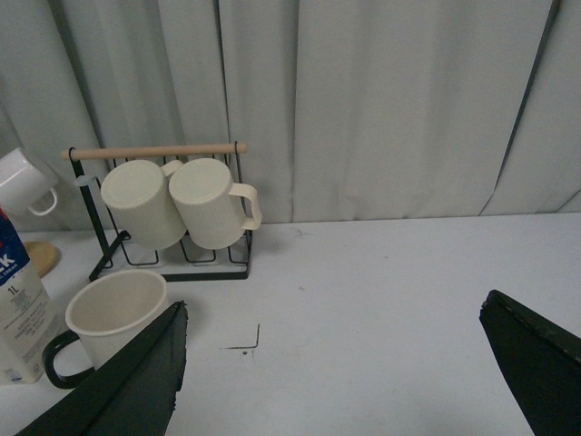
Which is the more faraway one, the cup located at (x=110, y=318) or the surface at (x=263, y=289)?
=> The more distant is the surface at (x=263, y=289).
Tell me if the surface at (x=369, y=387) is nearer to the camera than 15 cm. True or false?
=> False
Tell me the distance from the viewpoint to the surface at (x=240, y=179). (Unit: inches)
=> Depth: 19.7 in.
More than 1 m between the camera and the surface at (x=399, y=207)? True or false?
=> False
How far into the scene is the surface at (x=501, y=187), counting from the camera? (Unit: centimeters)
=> Looks like 61.2 cm.
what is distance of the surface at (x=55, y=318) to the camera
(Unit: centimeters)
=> About 40.7 cm.
